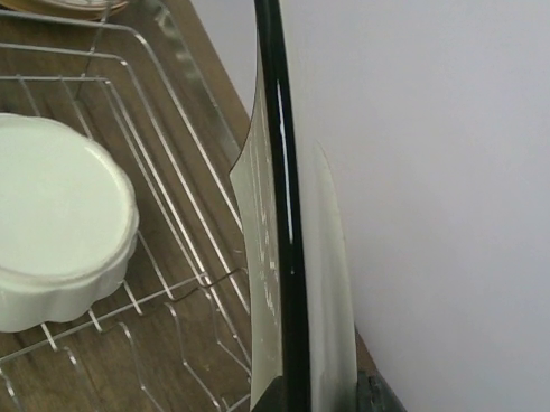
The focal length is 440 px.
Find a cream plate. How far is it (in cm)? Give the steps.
Location: (52, 215)
Edges: (51, 121), (51, 320)
Size in the image = 320 - 121 = 199 px
Physical size ≈ 13.0 cm
Depth = focal length · physical size / size in the image = 440 · 13.0 / 199 = 28.7 cm
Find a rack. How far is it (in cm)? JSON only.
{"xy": [114, 403], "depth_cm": 31.5}
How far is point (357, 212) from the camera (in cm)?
48.9
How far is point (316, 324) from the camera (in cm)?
7.5
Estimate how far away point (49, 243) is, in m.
0.26
